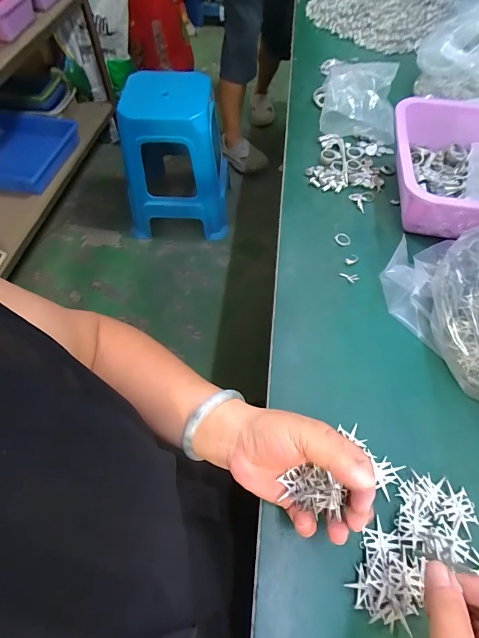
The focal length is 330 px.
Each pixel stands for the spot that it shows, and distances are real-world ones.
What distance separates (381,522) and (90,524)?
9.28 inches

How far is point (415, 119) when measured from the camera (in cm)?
47.9

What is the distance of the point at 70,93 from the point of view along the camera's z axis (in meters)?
1.291

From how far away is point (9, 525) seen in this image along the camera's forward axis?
0.143 m

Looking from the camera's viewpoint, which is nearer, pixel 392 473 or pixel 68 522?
pixel 68 522

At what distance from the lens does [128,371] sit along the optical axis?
297 millimetres

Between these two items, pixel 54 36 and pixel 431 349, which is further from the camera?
pixel 54 36

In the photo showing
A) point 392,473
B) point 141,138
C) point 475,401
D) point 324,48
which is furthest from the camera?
point 141,138

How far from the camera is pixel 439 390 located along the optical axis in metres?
0.341

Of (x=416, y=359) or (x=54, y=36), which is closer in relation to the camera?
(x=416, y=359)

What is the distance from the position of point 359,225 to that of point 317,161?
13.7cm

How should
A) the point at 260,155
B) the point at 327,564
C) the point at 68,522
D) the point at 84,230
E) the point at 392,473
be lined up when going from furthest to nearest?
the point at 260,155 → the point at 84,230 → the point at 392,473 → the point at 327,564 → the point at 68,522

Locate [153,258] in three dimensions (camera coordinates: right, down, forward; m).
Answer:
(-0.355, -0.251, 1.360)

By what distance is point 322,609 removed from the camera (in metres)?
0.255

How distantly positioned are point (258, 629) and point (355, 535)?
4.02 inches

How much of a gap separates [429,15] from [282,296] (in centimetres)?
83.8

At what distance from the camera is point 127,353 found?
1.030 ft

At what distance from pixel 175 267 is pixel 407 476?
3.787 ft

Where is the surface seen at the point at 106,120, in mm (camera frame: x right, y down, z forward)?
(-607, -908, 1508)

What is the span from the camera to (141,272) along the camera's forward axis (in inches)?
52.09

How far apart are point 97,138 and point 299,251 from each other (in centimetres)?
156.0

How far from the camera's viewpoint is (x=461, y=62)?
0.504 metres

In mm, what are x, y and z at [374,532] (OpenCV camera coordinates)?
(113, 179, 275)
